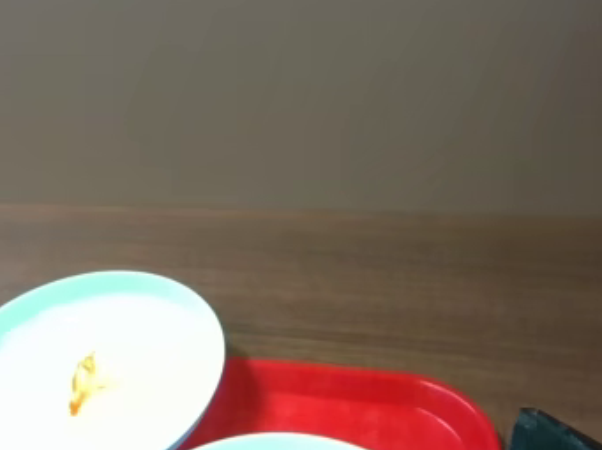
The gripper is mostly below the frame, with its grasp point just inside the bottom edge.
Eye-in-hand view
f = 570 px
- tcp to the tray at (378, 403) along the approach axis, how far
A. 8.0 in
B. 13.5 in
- A
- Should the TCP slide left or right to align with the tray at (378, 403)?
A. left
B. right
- B
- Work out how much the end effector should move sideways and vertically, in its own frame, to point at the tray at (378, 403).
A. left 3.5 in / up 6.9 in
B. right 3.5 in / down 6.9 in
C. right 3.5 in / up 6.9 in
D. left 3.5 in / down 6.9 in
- B
